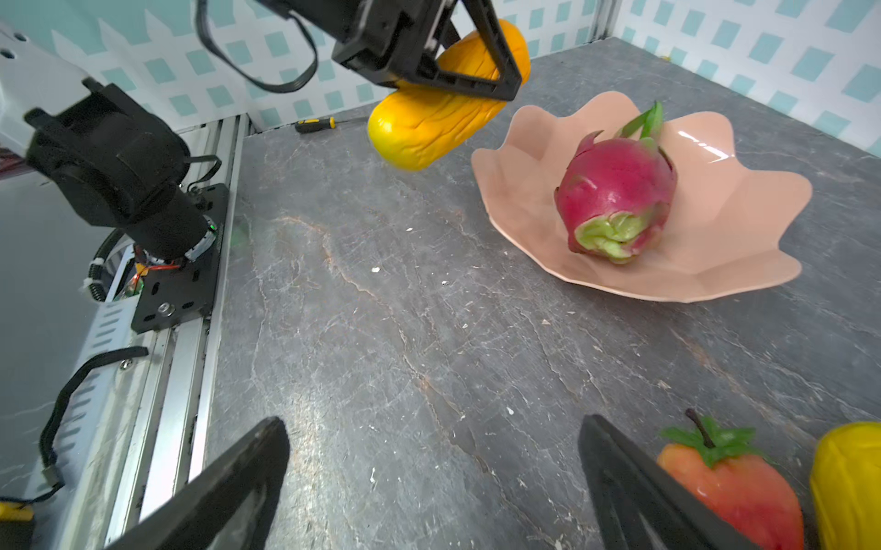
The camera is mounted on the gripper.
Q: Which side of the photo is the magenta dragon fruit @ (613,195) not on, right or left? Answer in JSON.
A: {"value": "left"}
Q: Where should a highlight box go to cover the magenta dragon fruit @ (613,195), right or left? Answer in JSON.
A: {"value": "right"}
